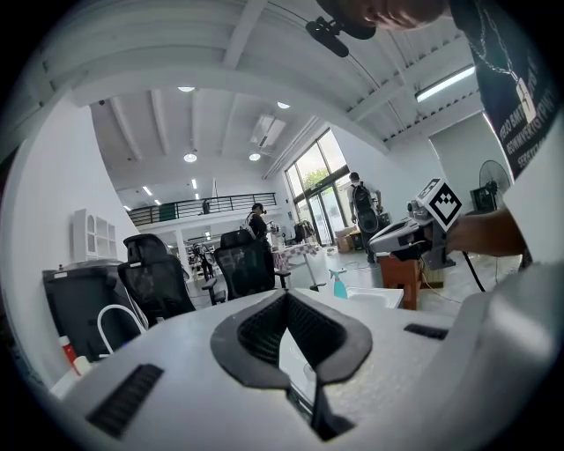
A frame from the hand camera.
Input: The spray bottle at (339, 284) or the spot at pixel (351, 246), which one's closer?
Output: spray bottle at (339, 284)
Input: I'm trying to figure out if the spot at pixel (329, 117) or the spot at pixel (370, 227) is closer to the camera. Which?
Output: spot at pixel (329, 117)
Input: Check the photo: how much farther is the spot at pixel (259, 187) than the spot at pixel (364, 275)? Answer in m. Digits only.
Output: 5.24
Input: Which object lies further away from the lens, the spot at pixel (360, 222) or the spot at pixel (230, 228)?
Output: spot at pixel (230, 228)
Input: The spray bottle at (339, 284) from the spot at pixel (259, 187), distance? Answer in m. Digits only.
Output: 7.15
